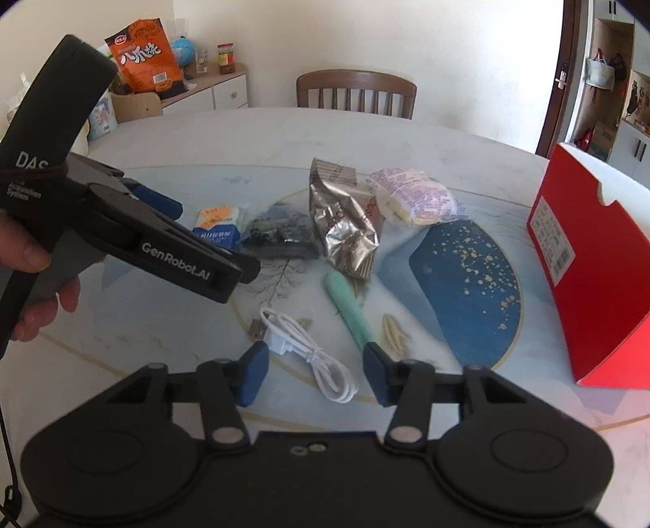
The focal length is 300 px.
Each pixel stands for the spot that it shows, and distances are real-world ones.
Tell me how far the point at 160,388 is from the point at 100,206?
79 millimetres

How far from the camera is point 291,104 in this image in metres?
1.130

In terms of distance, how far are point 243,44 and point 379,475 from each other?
138.4 centimetres

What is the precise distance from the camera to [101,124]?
0.547m

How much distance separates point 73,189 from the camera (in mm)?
90

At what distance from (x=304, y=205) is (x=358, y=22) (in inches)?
41.29

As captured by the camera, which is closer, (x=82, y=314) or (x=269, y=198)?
(x=82, y=314)

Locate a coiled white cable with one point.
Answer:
(309,349)

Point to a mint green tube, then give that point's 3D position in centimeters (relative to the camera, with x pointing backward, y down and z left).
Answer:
[349, 311], at (-19.5, 2.2, -2.1)

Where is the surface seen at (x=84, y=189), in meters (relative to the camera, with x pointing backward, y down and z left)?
(-0.096, -0.037, 0.099)

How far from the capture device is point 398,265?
0.235 meters

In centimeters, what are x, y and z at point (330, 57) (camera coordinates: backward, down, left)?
(-95.7, -86.2, -4.9)

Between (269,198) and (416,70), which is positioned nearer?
(269,198)

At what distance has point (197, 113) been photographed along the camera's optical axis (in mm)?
585

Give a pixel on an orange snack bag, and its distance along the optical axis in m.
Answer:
(146, 55), 0.533 m

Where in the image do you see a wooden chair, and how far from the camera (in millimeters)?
(358, 91), 1015 millimeters

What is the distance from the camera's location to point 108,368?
162 mm

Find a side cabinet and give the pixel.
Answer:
(203,91)

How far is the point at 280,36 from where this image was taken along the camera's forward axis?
0.914 m

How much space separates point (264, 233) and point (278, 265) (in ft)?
0.099

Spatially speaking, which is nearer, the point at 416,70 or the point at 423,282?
the point at 423,282

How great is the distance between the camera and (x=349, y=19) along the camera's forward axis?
82.7 centimetres

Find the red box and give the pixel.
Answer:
(589,260)
